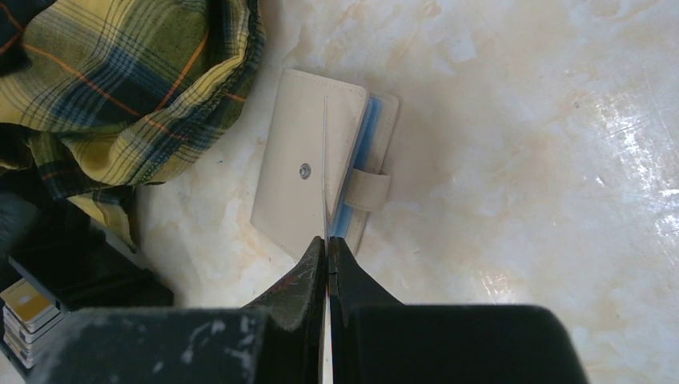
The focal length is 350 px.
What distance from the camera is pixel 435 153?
0.618 feet

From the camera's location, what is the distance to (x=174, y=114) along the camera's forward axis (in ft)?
0.60

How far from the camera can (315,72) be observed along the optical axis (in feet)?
0.71

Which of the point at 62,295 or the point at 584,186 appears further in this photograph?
the point at 62,295

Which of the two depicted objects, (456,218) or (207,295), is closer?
(456,218)

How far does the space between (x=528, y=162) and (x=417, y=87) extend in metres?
0.07

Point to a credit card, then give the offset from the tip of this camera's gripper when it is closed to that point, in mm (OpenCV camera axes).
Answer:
[324, 160], offset (-4, -39, 43)

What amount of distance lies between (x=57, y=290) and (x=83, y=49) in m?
0.20

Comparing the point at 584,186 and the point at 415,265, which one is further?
the point at 415,265

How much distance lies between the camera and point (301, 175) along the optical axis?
0.20 meters

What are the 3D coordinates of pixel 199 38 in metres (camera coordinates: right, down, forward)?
(-0.079, -0.088, 0.194)

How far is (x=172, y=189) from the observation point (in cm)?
30.1

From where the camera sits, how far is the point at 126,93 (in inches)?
7.20

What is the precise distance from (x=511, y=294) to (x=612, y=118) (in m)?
0.10

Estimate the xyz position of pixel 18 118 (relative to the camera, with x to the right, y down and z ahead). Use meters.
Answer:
(-0.169, -0.040, 0.180)

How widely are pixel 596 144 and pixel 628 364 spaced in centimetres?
10.3

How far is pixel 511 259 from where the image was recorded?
0.580 ft

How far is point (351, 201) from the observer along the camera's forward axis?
19.8 centimetres
